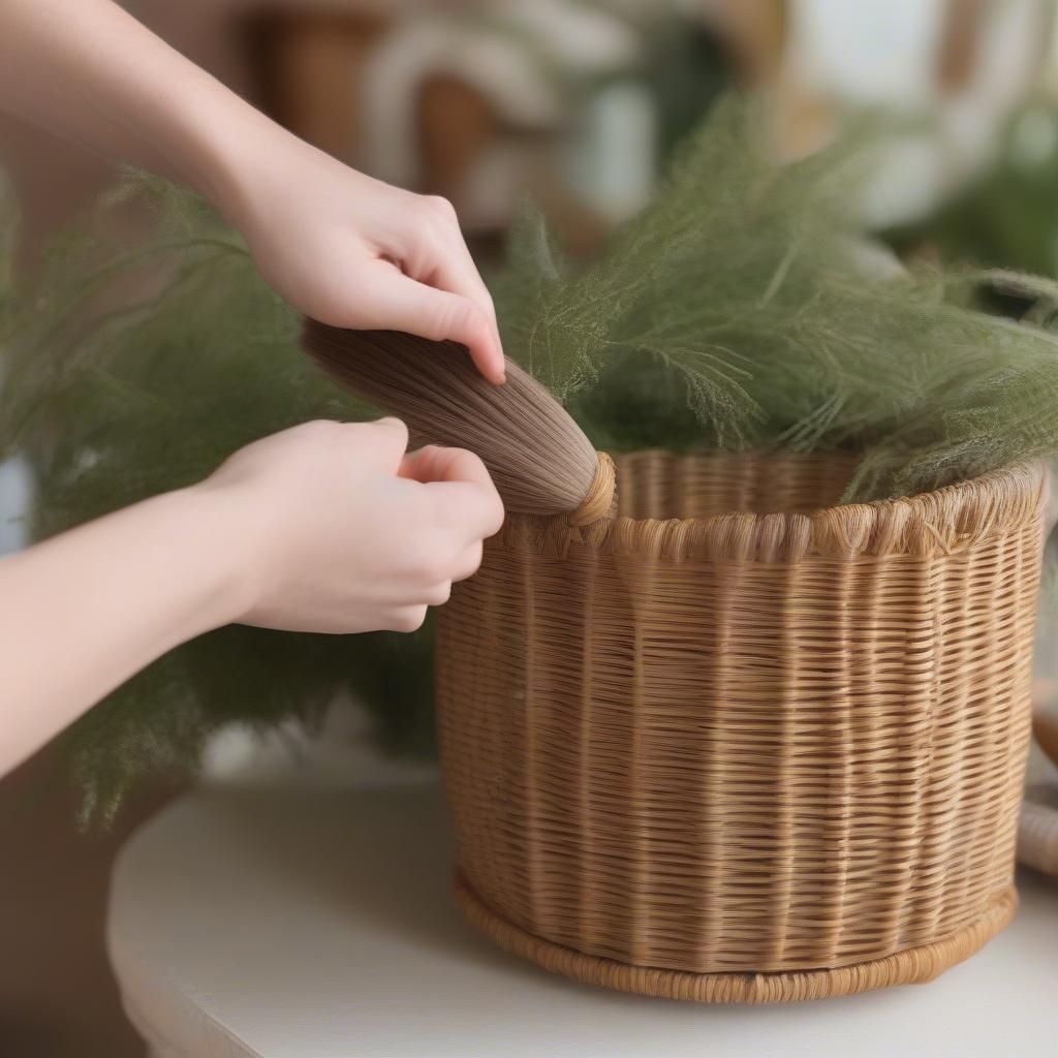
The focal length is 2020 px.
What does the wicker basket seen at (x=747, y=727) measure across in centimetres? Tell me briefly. Probably around 20.3 centimeters.
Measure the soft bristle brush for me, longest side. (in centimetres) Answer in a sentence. That's around 11.3 centimeters.
